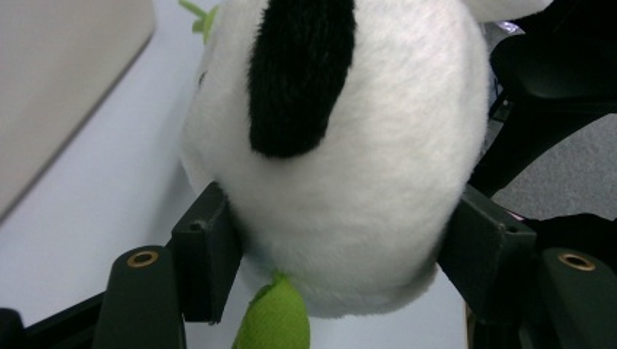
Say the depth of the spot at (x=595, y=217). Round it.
0.37m from the camera.
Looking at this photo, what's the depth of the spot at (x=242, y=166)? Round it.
0.08m.
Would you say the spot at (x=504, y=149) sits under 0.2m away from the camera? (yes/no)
no
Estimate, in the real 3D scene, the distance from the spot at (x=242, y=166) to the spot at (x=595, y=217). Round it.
Around 0.46m.
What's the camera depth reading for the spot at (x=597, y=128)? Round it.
1.32m or so.
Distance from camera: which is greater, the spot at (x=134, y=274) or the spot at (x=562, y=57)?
The spot at (x=562, y=57) sits farther back.
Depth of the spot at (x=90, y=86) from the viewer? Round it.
I'd estimate 0.22m.
